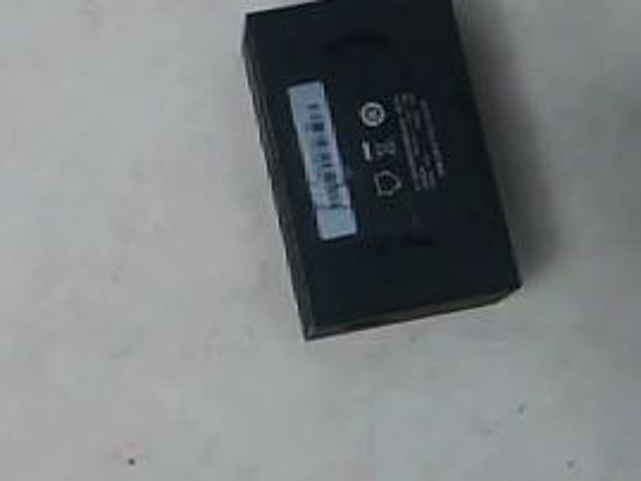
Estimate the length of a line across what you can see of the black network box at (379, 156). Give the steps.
True size ≈ 5.3 cm
Endpoints: (273, 179), (482, 134)
Apparent size = √((482 − 273)² + (179 − 134)²) = 214 px
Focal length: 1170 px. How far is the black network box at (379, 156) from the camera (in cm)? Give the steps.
Distance = focal length × true size ÷ apparent size = 1170 × 5.3 ÷ 214 = 29.0 cm
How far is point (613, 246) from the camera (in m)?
0.310
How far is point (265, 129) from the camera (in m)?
0.299
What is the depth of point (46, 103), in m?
0.313
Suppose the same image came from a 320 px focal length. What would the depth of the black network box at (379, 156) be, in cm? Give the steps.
Distance = focal length × true size ÷ apparent size = 320 × 5.3 ÷ 214 = 7.9 cm
